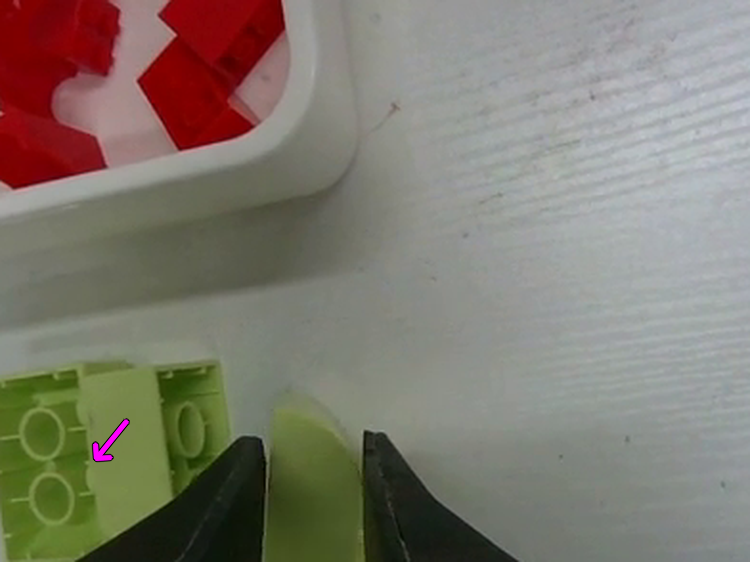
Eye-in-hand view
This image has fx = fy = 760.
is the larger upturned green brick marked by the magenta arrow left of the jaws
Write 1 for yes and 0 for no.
1
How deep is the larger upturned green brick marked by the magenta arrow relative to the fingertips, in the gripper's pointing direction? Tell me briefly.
Roughly 0.009 meters ahead of the tips.
